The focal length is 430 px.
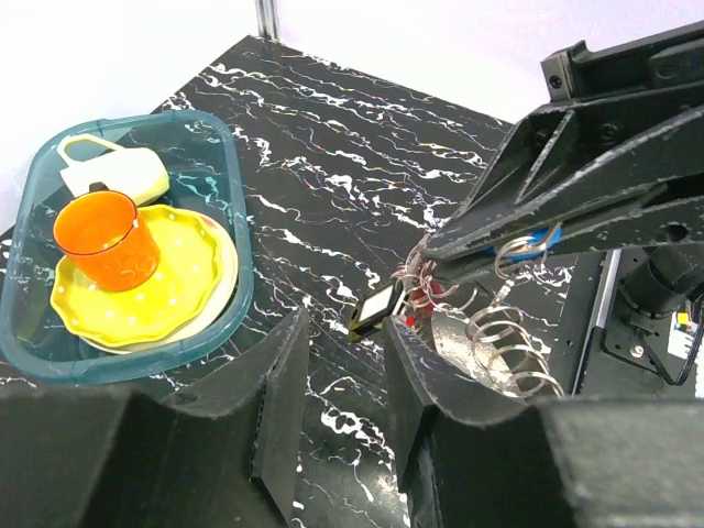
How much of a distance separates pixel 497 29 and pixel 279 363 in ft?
2.401

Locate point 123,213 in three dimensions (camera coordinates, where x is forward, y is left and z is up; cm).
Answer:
(48.1, 25.9, 6.1)

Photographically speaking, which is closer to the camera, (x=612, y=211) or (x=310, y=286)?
(x=612, y=211)

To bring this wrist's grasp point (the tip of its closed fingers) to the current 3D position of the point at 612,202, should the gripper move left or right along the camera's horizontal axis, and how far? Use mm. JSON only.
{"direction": "right", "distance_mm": 87}

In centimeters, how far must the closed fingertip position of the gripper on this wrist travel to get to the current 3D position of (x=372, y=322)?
5.8

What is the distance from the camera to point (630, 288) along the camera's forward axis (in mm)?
530

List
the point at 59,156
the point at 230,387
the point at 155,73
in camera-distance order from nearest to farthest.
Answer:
1. the point at 230,387
2. the point at 59,156
3. the point at 155,73

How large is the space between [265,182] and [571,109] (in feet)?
1.717

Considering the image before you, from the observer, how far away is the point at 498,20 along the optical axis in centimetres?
65.6

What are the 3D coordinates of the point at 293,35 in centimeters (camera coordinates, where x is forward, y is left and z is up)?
(85.7, 12.2, 46.8)

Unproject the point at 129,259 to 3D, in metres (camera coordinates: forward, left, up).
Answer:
(0.472, 0.248, 0.010)

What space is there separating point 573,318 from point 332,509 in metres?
0.369

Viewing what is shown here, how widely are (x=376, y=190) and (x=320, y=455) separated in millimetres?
370

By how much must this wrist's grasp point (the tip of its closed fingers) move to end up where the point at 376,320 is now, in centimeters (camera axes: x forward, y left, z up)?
(5.4, -1.3, -0.6)

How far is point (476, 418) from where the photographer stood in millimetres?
62

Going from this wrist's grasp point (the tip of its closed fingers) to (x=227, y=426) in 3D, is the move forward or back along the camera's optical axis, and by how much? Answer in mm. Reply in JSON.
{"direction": "back", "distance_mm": 88}

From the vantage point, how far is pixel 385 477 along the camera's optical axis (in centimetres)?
42.9

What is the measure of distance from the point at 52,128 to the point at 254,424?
67.6 cm

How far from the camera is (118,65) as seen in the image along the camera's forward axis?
2.065 feet

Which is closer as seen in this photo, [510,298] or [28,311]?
[28,311]

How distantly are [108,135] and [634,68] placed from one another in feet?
2.028

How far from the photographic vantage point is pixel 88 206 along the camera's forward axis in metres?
0.476

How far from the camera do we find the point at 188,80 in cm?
76.3

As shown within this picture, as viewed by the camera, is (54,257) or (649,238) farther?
(54,257)

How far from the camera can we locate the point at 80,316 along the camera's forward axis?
1.594 feet

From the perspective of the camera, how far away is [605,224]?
14.3cm

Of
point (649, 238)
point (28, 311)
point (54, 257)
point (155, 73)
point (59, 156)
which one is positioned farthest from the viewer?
point (155, 73)
